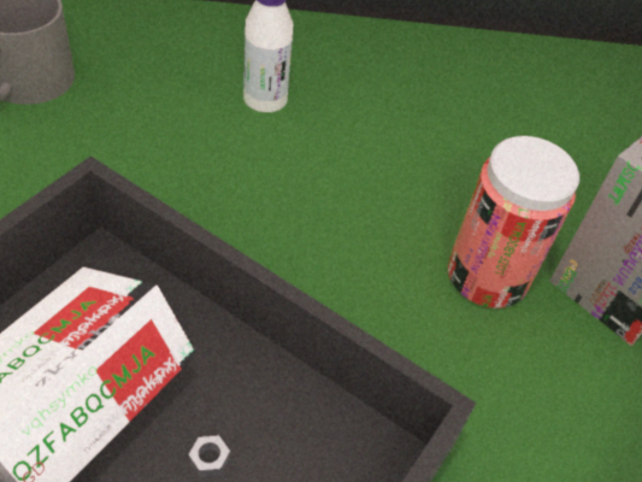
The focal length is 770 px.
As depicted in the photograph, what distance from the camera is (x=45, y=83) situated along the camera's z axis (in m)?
0.797

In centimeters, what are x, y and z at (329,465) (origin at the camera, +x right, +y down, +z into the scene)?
(0.7, 17.2, 58.5)

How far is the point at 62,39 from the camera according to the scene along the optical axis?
787 millimetres

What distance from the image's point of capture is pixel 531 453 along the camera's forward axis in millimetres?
610

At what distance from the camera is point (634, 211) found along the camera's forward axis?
2.005ft

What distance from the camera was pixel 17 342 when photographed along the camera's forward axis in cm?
54.7

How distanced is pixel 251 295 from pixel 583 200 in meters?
0.387

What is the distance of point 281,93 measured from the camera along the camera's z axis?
0.826 meters

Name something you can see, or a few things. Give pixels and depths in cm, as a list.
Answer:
- nut (208, 446): 58.0 cm
- mug (19, 56): 76.3 cm
- bottle (268, 47): 77.3 cm
- jar (512, 221): 60.5 cm

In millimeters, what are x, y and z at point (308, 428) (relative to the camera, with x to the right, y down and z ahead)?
(-9, 147, 604)

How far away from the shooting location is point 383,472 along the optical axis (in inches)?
23.05

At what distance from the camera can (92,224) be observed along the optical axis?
69.9cm
